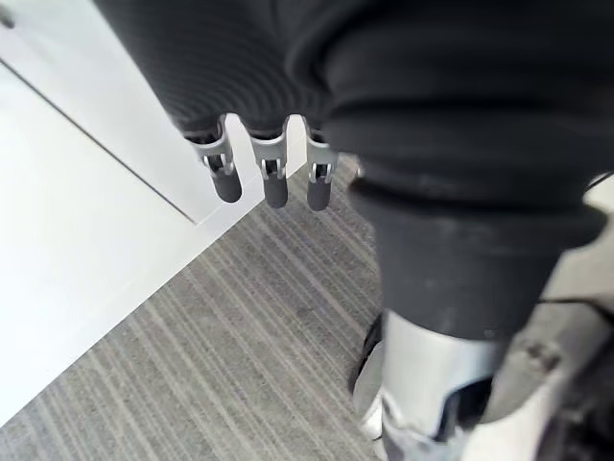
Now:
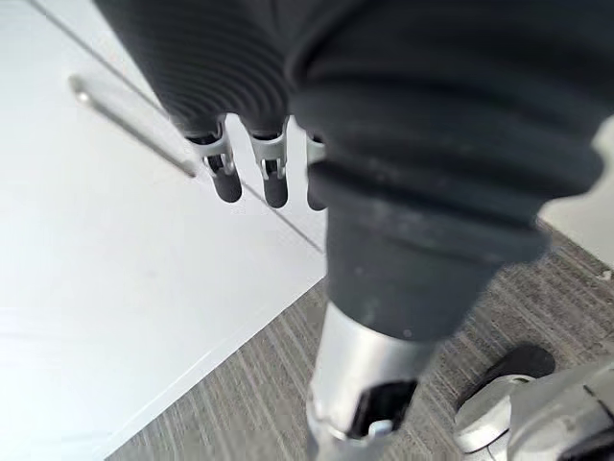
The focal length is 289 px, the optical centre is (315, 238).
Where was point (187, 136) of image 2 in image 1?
on the gripper
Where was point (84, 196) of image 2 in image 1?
out of view
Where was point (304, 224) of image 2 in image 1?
[165, 190]
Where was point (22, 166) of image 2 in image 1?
out of view
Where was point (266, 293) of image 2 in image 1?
[121, 276]
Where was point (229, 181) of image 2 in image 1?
on the gripper
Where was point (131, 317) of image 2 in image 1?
out of view
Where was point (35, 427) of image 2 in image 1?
out of view
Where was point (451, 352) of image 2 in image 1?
[327, 321]
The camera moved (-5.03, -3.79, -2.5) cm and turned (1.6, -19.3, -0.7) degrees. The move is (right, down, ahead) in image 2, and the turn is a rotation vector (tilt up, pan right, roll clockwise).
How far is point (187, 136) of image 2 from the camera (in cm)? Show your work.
Same point in image 1: it moves with the camera, so can't triangulate
Estimated depth ≈ 12.1 cm
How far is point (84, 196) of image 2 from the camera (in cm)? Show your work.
Same point in image 1: out of view, so can't triangulate
Estimated depth ≈ 26.4 cm
